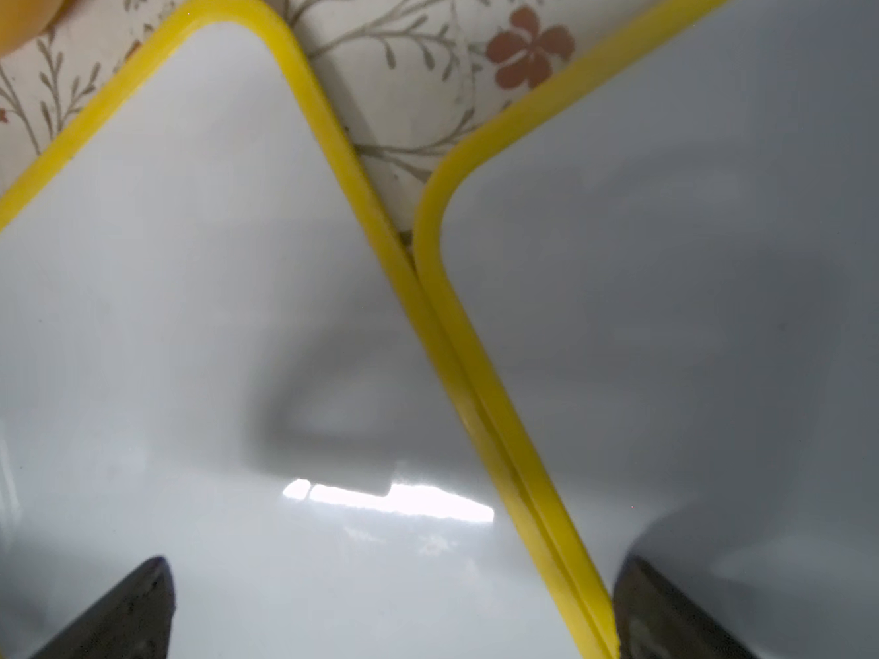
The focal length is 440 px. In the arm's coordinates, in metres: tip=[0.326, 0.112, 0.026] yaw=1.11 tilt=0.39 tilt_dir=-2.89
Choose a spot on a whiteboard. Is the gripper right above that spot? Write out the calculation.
Whiteboard: at (750, 261)
Where the gripper would land: (420, 531)
Gap right in the picture: about 0.063 m
Gap up in the picture: about 0.065 m
Picture right, in the arm's axes = (cos(yaw), sin(yaw)) = (cos(1.11), sin(1.11)) = (0.445, 0.896)
Picture up, in the arm's axes = (-sin(yaw), cos(yaw)) = (-0.896, 0.445)
Move = gap right * picture right + gap up * picture up = 0.063 * (0.445, 0.896) + 0.065 * (-0.896, 0.445) = (-0.030, 0.085) m
Goal = tip + move = (0.326, 0.112) + (-0.030, 0.085) = (0.296, 0.197) m
Length of the move = sqrt((-0.030)^2 + 0.085^2) = 0.090 m
Lined up (within 0.02 m)? 0.090 >= 0.02, so no
